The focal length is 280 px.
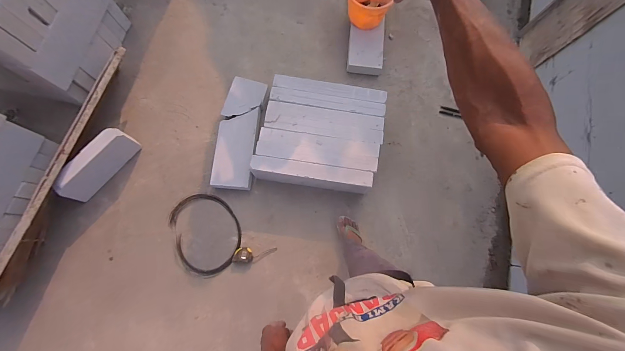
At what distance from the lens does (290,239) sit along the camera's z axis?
4.856ft

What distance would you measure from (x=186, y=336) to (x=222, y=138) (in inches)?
38.32

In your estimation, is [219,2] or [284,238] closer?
[284,238]

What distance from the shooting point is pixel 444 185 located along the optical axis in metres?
1.484

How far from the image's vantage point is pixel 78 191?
4.559ft

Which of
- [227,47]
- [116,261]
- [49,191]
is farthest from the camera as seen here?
[227,47]

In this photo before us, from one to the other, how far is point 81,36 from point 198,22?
1.941ft

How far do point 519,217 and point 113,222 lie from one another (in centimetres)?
171.9

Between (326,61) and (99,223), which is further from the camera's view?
(326,61)

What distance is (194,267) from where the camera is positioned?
4.642ft

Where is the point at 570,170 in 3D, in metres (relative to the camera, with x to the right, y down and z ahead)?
(0.229, -0.004, 0.253)

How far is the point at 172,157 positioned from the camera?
1.529 m

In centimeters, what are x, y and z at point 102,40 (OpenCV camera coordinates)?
(-111.6, -71.9, 151.4)

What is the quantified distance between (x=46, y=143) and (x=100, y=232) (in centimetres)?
48.7

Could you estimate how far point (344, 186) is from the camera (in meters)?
1.512

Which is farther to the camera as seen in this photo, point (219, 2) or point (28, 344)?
point (219, 2)

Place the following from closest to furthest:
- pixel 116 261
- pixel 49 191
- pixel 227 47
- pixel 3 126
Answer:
pixel 3 126 < pixel 49 191 < pixel 116 261 < pixel 227 47

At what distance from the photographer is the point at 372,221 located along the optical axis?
1482 millimetres

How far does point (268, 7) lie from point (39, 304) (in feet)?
6.717

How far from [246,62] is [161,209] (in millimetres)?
913

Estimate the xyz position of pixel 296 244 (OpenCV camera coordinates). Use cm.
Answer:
(-8.3, 35.5, 147.3)

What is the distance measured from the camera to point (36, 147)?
1.320m

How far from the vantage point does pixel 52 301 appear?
4.536ft
